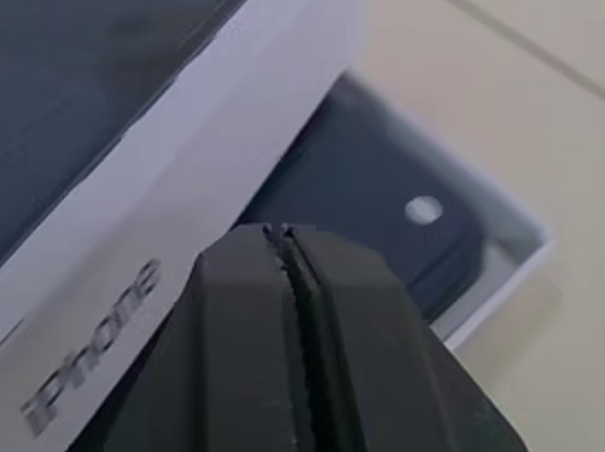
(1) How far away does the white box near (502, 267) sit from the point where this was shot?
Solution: 184 mm
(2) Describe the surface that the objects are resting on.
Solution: A cream, tile-like surface
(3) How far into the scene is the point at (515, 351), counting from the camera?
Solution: 183 mm
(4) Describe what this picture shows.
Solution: A dark gripper is in front of a white box with "iPhone" on its side and an open white tray holding a dark, flat item with a pale oval mark, all on a cream surface.
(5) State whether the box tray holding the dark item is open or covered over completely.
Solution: Open, partly hidden
